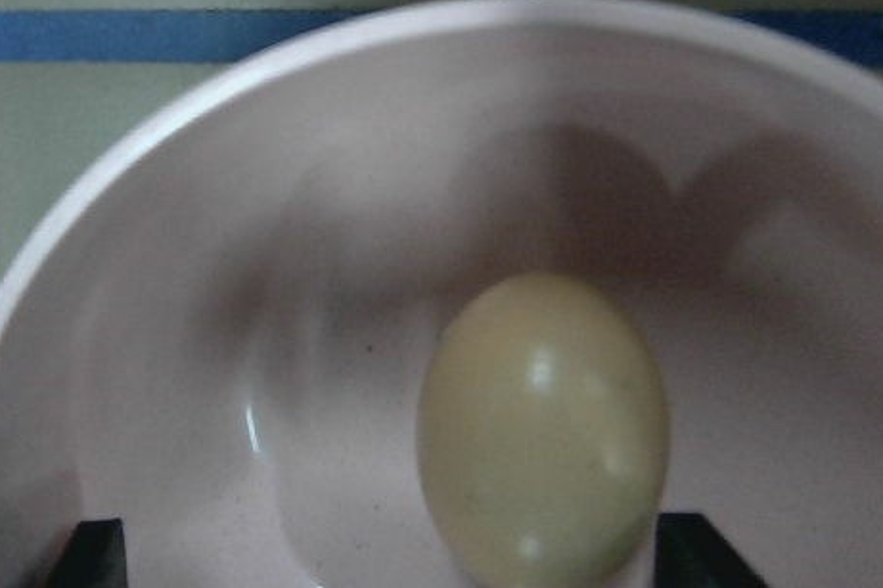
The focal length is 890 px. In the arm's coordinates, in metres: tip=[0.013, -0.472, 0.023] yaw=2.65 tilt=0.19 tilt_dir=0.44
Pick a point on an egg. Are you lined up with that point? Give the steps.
Egg: pixel (543, 407)
Spot straight below the gripper: (387, 482)
Gap right in the image: about 0.026 m
Gap up in the image: about 0.032 m
Image right, in the arm's axes = (cos(yaw), sin(yaw)) = (cos(2.65), sin(2.65)) = (-0.882, 0.472)
Image up, in the arm's axes = (-sin(yaw), cos(yaw)) = (-0.472, -0.882)
Move = gap right * image right + gap up * image up = 0.026 * (-0.882, 0.472) + 0.032 * (-0.472, -0.882) = (-0.038, -0.016) m
Target = tip + move = (0.013, -0.472) + (-0.038, -0.016) = (-0.025, -0.488) m
Distance to move = sqrt((-0.038)^2 + (-0.016)^2) = 0.041 m
Lined up (within 0.02 m)? 0.041 >= 0.02, so no
